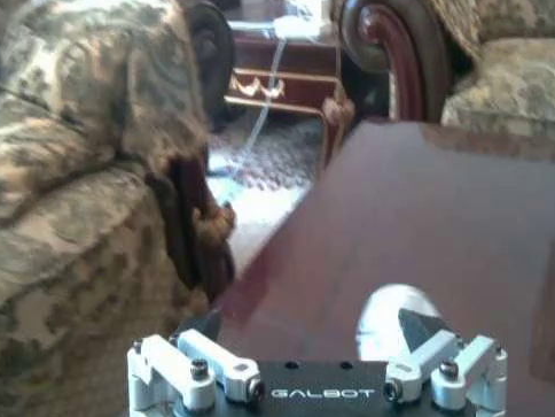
Say which is nearer to the lens: the spot at (116, 345) or the spot at (380, 67).
Answer: The spot at (116, 345) is closest.
How far does the spot at (81, 175) lie from the point of view of this shot?
Answer: It's roughly 736 millimeters from the lens.
How much greater is the camera distance to the spot at (216, 180) than to the spot at (305, 299)?
Answer: 1374 millimeters more distance.
Which sits in front relative to the camera, the spot at (115, 296) or the spot at (243, 185)?
Answer: Closer: the spot at (115, 296)
